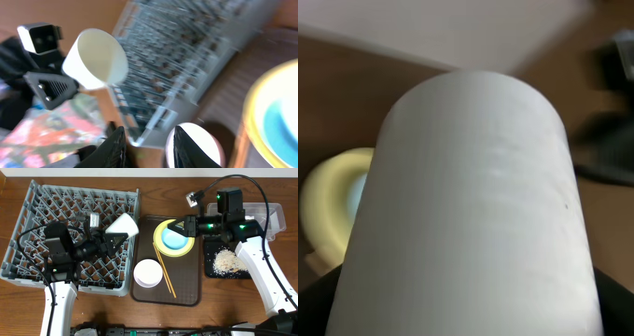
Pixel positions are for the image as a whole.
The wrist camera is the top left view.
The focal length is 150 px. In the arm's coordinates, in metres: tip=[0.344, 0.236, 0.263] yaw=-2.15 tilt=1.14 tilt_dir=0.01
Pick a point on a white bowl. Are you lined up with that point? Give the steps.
White bowl: at (205, 142)
Going straight down, the gripper lands at: (268, 147)
Offset right in the picture ≈ -0.088 m
Offset up in the picture ≈ 0.010 m
Picture right, in the arm's axes = (cos(yaw), sin(yaw)) = (cos(-2.15), sin(-2.15)) = (-0.547, -0.837)
Picture up, in the arm's axes = (-sin(yaw), cos(yaw)) = (0.837, -0.547)
Move = offset right × picture right + offset up × picture up = -0.088 × (-0.547, -0.837) + 0.010 × (0.837, -0.547) = (0.057, 0.068) m
Target = tip + move = (0.344, 0.236) + (0.057, 0.068) = (0.401, 0.304) m
Length of the move = √(0.057² + 0.068²) = 0.089 m
Lined up (within 0.02 m)? 0.089 ≥ 0.02, so no
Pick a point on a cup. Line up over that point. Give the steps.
Cup: at (95, 59)
Going straight down, the gripper lands at: (268, 147)
Offset right in the picture ≈ -0.087 m
Offset up in the picture ≈ 0.098 m
Picture right, in the arm's axes = (cos(yaw), sin(yaw)) = (cos(-2.15), sin(-2.15)) = (-0.547, -0.837)
Picture up, in the arm's axes = (-sin(yaw), cos(yaw)) = (0.837, -0.547)
Move = offset right × picture right + offset up × picture up = -0.087 × (-0.547, -0.837) + 0.098 × (0.837, -0.547) = (0.130, 0.019) m
Target = tip + move = (0.344, 0.236) + (0.130, 0.019) = (0.474, 0.255) m
Length of the move = √(0.130² + 0.019²) = 0.131 m
Lined up before moving (within 0.02 m)? 0.131 ≥ 0.02, so no
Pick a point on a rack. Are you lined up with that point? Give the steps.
Rack: at (187, 55)
Going straight down, the gripper lands at: (268, 147)
Offset right in the picture ≈ -0.129 m
Offset up in the picture ≈ 0.244 m
Picture right, in the arm's axes = (cos(yaw), sin(yaw)) = (cos(-2.15), sin(-2.15)) = (-0.547, -0.837)
Picture up, in the arm's axes = (-sin(yaw), cos(yaw)) = (0.837, -0.547)
Move = offset right × picture right + offset up × picture up = -0.129 × (-0.547, -0.837) + 0.244 × (0.837, -0.547) = (0.275, -0.025) m
Target = tip + move = (0.344, 0.236) + (0.275, -0.025) = (0.619, 0.211) m
Length of the move = √(0.275² + (-0.025)²) = 0.276 m
Lined up (within 0.02 m)? 0.276 ≥ 0.02, so no
